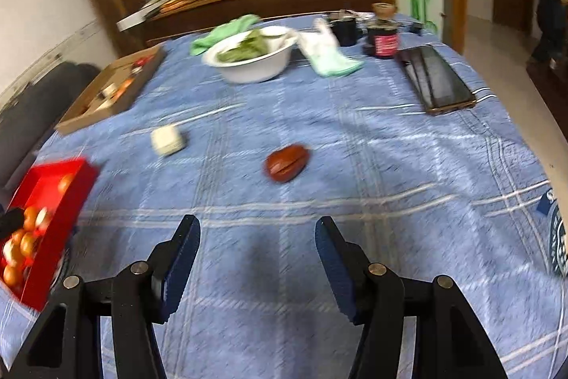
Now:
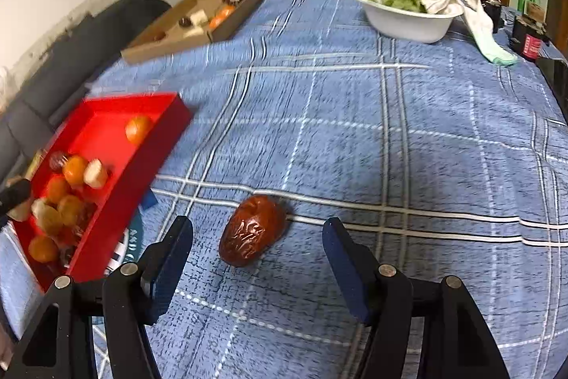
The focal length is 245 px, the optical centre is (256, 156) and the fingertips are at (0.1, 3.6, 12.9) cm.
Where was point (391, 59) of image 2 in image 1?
[225, 104]
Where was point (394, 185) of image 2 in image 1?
[204, 194]
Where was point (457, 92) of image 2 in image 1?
[268, 116]
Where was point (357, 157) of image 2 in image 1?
[185, 181]
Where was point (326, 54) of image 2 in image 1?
[182, 112]
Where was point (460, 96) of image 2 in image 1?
[271, 118]
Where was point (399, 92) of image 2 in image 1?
[224, 129]
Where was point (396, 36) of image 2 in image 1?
[239, 82]
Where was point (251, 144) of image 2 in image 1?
[128, 185]
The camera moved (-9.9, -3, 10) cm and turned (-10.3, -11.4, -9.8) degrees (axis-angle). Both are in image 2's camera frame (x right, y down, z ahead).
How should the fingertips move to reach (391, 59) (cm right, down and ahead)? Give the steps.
Same point in image 1: (225, 104)
Lens distortion: too large to triangulate
Depth by eye ~ 21.0 cm
Right of the camera ~ 13.9 cm
Down from the camera ~ -9.9 cm
From the fingertips = (right, down, depth) - fingertips = (13.9, -9.9, 21.0) - (0.1, 3.6, 12.9) = (13.8, -13.5, 8.1) cm
Is that point where the fingertips would close? no
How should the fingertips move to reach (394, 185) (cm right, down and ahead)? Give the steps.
Same point in image 1: (204, 194)
Lens distortion: too large to triangulate
Depth by eye ~ 14.6 cm
Right of the camera ~ 9.3 cm
Down from the camera ~ 2.0 cm
From the fingertips = (right, down, depth) - fingertips = (9.3, 2.0, 14.6) - (0.1, 3.6, 12.9) = (9.2, -1.6, 1.7) cm
Is that point where the fingertips would close? no
